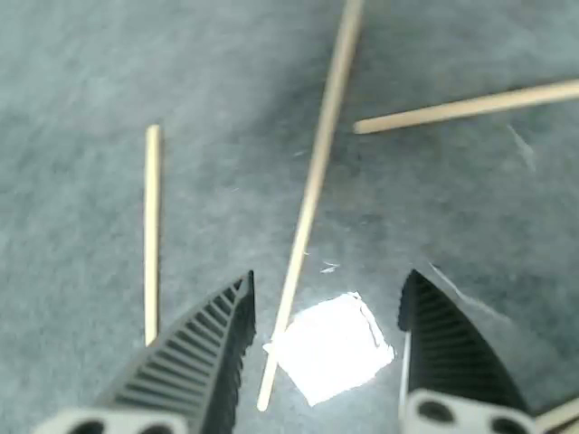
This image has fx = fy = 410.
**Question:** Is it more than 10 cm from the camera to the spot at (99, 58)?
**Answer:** yes

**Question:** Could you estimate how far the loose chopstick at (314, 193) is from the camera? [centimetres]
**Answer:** 18.8 cm

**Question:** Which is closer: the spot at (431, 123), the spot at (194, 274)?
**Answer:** the spot at (431, 123)

